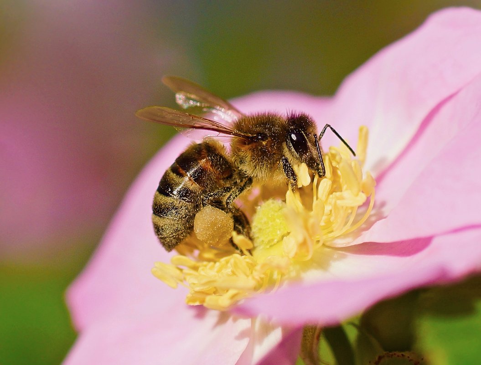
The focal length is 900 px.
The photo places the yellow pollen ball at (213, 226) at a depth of 0.055 m.
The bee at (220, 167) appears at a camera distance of 0.056 m.
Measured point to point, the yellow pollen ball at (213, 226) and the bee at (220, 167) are 0.004 m apart.
